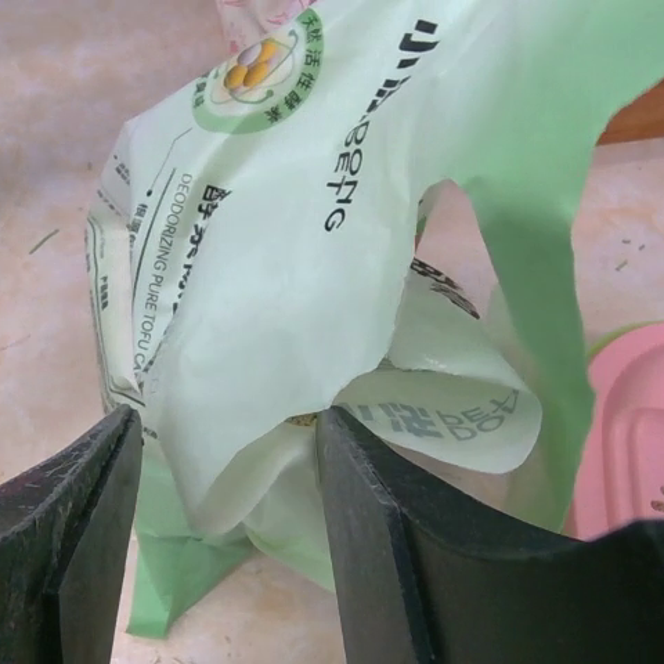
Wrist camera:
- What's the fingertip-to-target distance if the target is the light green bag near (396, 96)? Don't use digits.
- nine centimetres
